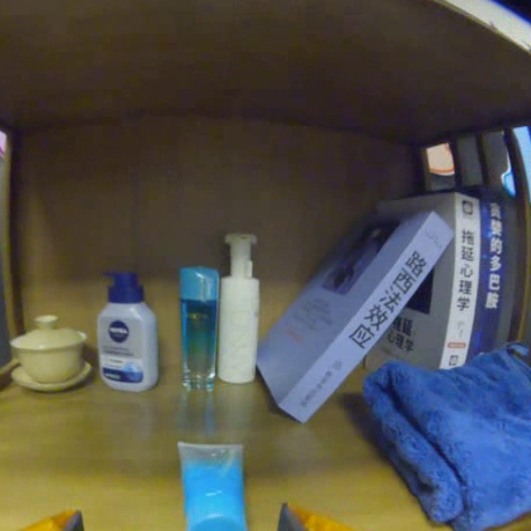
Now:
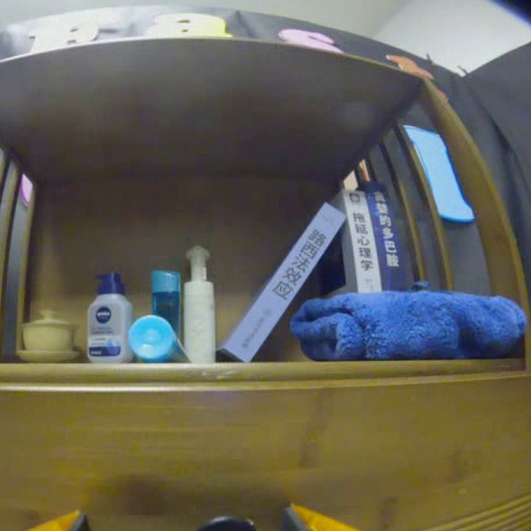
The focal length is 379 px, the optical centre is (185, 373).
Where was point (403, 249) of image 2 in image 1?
[508, 287]
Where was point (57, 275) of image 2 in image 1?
[51, 253]
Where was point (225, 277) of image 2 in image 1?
[270, 259]
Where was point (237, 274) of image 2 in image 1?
[285, 253]
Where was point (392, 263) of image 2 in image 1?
[491, 303]
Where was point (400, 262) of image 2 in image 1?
[501, 303]
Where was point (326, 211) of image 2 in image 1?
[432, 224]
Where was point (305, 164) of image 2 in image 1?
[387, 126]
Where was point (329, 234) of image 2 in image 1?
[430, 259]
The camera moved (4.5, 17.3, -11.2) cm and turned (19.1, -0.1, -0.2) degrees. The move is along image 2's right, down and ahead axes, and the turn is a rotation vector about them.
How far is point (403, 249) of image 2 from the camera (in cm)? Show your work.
In image 1: (508, 287)
Lens distortion: too large to triangulate
Depth by eye ≈ 38.5 cm
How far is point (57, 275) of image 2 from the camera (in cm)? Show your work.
In image 1: (51, 253)
Lens distortion: too large to triangulate
Depth by eye ≈ 60.2 cm
